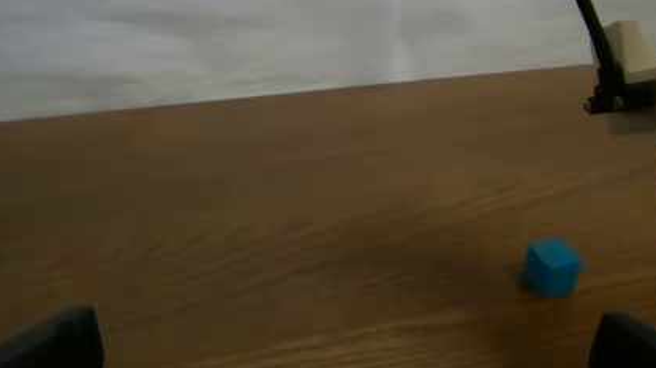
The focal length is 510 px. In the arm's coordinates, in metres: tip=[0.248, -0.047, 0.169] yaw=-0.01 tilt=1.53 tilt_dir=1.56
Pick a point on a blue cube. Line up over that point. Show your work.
Blue cube: at (552, 266)
Spot straight below the gripper: below the image
Offset right in the image ≈ 0.136 m
Offset up in the image ≈ 0.199 m
Image right, in the arm's axes = (cos(yaw), sin(yaw)) = (cos(-0.01), sin(-0.01)) = (1.000, -0.010)
Image up, in the arm's axes = (-sin(yaw), cos(yaw)) = (0.010, 1.000)
Move = offset right * image right + offset up * image up = 0.136 * (1.000, -0.010) + 0.199 * (0.010, 1.000) = (0.138, 0.198) m
Goal = tip + move = (0.248, -0.047) + (0.138, 0.198) = (0.386, 0.151) m
Length of the move = sqrt(0.138^2 + 0.198^2) = 0.241 m
Lined up already (within 0.02 m)? 0.241 >= 0.02, so no
